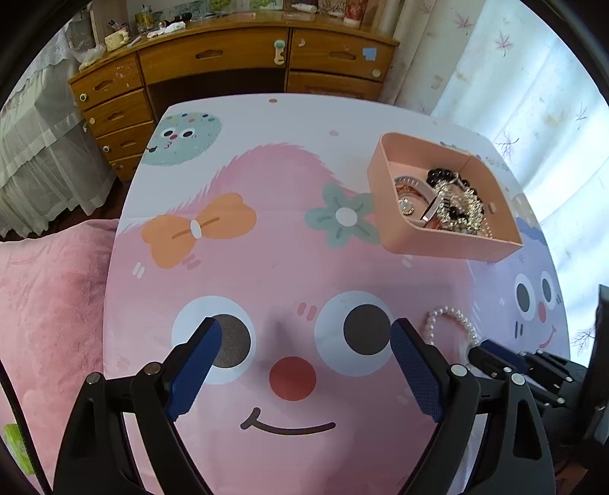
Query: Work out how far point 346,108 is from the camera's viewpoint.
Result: 30.3 centimeters
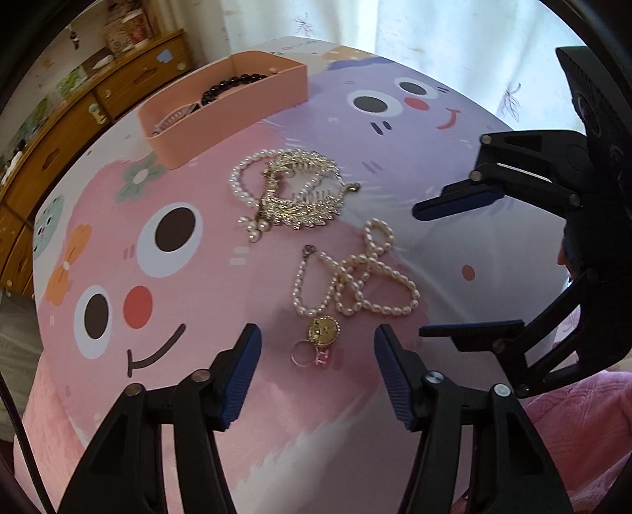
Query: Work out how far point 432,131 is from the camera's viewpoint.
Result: 21.6 centimeters
